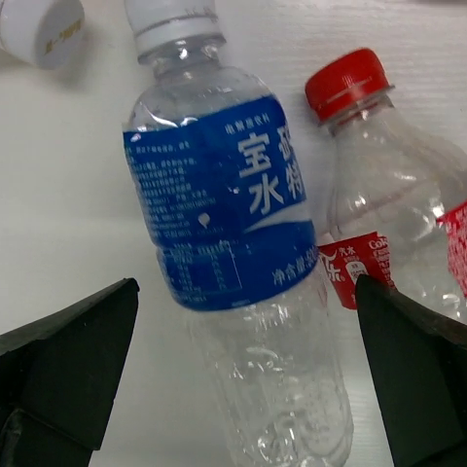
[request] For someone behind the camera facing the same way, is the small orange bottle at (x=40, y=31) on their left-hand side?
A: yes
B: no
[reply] A
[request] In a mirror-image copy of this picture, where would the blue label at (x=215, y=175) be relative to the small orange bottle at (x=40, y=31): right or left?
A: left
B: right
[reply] A
